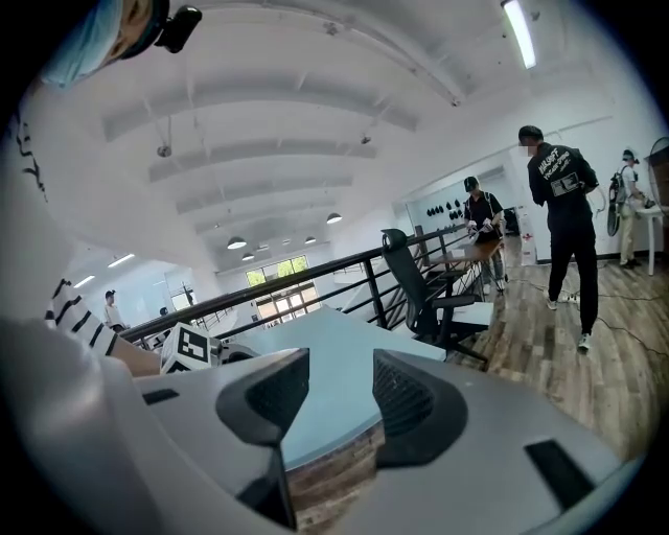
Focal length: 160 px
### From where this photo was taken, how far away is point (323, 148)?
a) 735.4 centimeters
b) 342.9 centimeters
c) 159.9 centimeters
b

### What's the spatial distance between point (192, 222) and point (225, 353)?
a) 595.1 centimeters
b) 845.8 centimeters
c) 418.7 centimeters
a

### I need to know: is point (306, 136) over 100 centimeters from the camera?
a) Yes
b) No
a

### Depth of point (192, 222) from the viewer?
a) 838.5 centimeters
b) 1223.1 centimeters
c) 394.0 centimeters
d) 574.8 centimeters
c

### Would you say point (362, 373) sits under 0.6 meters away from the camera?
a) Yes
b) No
a

